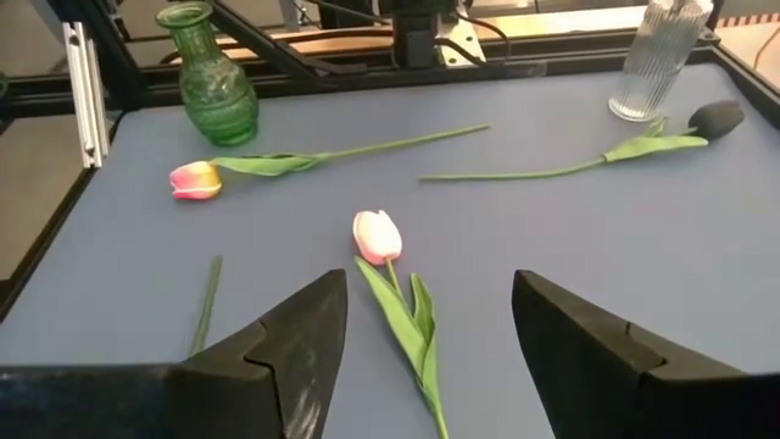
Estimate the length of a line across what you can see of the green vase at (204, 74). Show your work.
Physical size ~ 5.6 cm
Edge pixels: (180, 86), (231, 61)
Size in pixels = sqrt((231 - 180)**2 + (86 - 61)**2) = 57 px
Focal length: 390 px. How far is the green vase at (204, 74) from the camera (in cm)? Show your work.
Depth = focal length * physical size / size in pixels = 390 * 5.6 / 57 = 38.3 cm
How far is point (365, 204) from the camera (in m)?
0.37
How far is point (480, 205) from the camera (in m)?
0.36
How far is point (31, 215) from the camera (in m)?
0.38
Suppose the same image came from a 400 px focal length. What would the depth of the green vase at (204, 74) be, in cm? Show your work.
Depth = focal length * physical size / size in pixels = 400 * 5.6 / 57 = 39.3 cm
